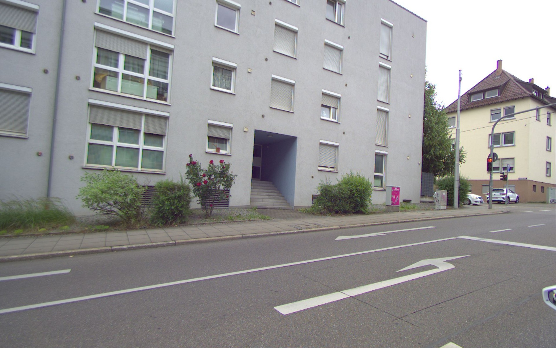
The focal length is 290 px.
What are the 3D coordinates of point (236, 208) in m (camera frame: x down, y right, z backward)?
(1.38, -1.96, -12.76)

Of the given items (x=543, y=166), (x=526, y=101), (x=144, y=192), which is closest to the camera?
(x=144, y=192)

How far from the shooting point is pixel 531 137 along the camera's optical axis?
3198cm

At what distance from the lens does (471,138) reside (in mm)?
35706

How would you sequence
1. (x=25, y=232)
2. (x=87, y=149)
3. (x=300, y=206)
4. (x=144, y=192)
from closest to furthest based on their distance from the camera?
(x=25, y=232), (x=144, y=192), (x=87, y=149), (x=300, y=206)

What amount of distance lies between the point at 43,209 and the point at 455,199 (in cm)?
2123

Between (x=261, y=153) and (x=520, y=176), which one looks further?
(x=520, y=176)

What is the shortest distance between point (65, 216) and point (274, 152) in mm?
10467

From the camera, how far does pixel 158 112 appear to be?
11588 mm

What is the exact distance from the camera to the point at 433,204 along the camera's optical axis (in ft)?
55.4

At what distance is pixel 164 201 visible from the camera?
911 centimetres

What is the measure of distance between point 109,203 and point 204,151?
4666mm

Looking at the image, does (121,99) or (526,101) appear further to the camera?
(526,101)

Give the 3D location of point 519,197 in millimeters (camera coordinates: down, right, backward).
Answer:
(2295, 26203, -31213)

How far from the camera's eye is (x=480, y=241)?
7370 millimetres

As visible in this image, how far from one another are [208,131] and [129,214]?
518cm

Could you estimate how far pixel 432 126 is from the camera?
20.9 m

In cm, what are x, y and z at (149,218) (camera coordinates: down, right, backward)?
(131, -418, -913)

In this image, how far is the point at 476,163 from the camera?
35.1m

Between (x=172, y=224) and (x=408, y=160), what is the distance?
1644 centimetres

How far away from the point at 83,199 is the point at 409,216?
12236 mm

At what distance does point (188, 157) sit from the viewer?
11.4 metres

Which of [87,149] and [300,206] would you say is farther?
[300,206]
